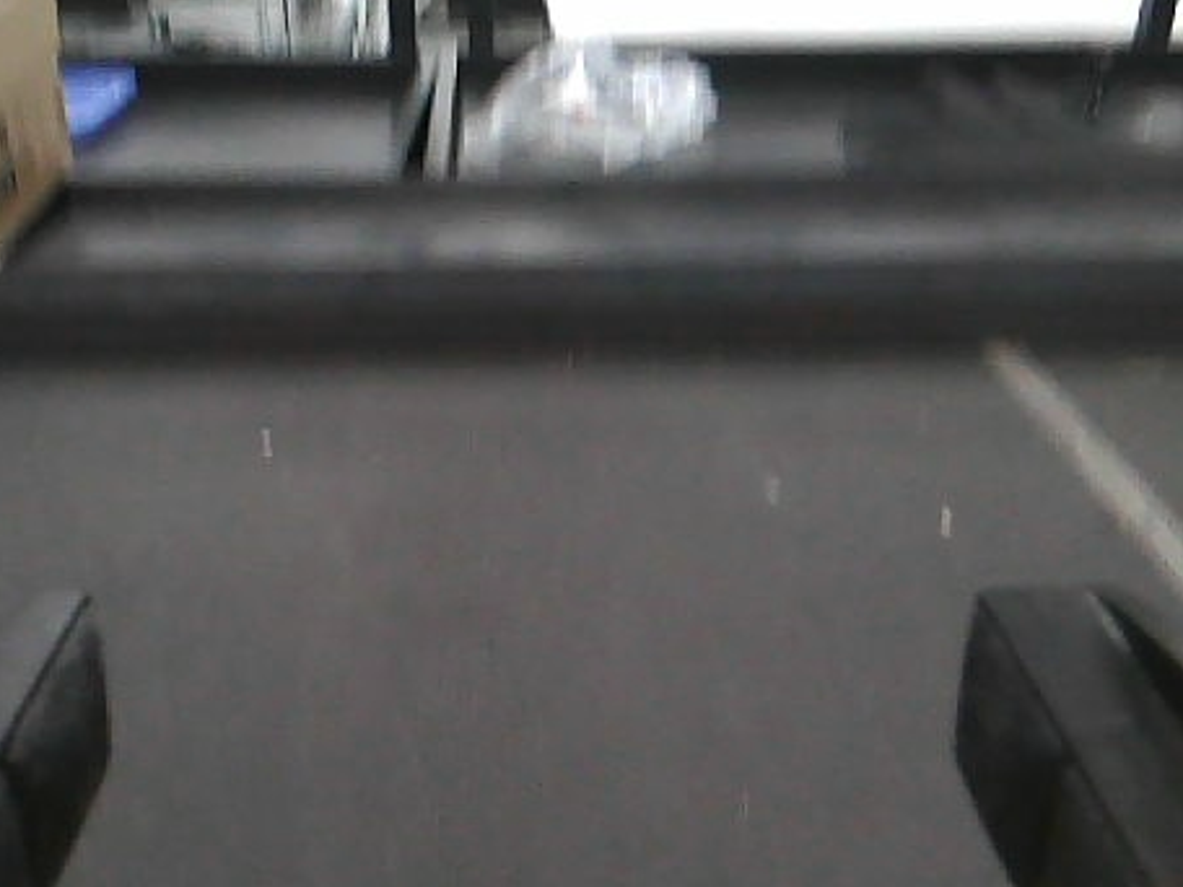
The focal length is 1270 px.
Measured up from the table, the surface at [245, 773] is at 0.0 inches.
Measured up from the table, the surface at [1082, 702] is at 14.2 inches.
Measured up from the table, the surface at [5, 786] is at 14.1 inches.
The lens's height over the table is 16.9 inches.
